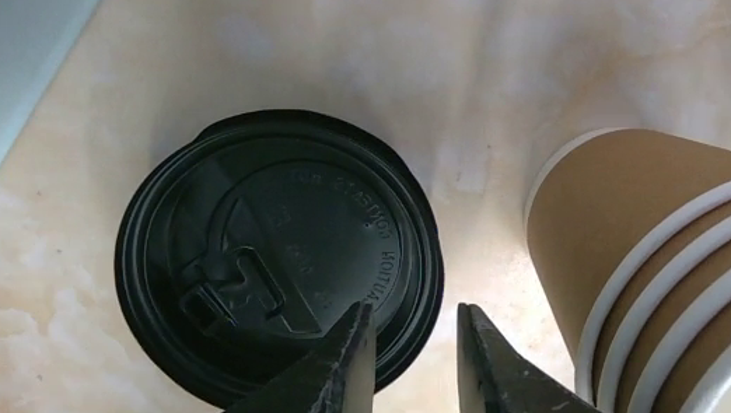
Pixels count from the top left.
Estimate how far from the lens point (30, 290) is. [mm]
219
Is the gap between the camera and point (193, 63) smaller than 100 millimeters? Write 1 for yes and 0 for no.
0
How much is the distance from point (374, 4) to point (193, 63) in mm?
59
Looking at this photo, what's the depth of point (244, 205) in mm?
181
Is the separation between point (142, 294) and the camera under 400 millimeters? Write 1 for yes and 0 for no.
1
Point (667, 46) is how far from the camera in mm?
196
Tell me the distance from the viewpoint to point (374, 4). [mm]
189
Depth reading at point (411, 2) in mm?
189
